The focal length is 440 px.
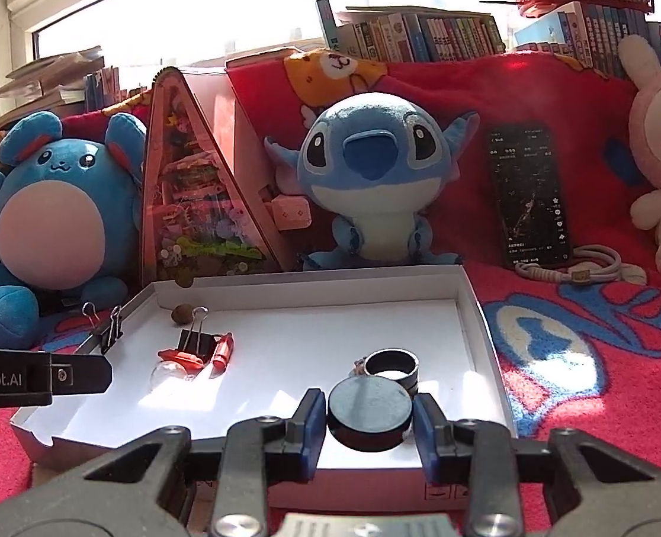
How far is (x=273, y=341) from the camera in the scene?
34.9 cm

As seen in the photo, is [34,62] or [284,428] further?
[34,62]

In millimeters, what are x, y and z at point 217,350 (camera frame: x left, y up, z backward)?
(86, -61, -323)

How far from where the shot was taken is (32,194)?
1.326 ft

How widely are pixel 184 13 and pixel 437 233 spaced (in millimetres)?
626

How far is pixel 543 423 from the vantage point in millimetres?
223

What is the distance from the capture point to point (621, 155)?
1.417 feet

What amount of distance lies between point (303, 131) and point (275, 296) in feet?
0.692

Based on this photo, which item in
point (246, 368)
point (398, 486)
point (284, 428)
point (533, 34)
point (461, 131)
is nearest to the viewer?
point (284, 428)

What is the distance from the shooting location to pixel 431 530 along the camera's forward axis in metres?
0.053

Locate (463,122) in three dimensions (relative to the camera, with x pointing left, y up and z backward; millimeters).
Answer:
(-142, 161, -447)

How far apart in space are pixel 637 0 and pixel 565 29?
0.136 metres

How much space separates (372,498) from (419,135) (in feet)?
1.015

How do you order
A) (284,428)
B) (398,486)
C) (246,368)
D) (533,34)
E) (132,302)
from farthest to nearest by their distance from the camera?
(533,34) > (132,302) > (246,368) > (398,486) > (284,428)

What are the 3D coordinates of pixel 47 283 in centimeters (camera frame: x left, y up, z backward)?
(33.1, -1.2, -43.8)

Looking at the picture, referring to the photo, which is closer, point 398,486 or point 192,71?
point 398,486

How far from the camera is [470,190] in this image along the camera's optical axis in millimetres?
468

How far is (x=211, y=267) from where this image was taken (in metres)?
0.456

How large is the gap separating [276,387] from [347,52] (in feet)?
1.417

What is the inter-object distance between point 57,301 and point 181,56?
1.623 ft

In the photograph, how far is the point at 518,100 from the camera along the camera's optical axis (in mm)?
444

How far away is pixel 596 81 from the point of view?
0.410 meters

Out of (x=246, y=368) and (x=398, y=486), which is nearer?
(x=398, y=486)
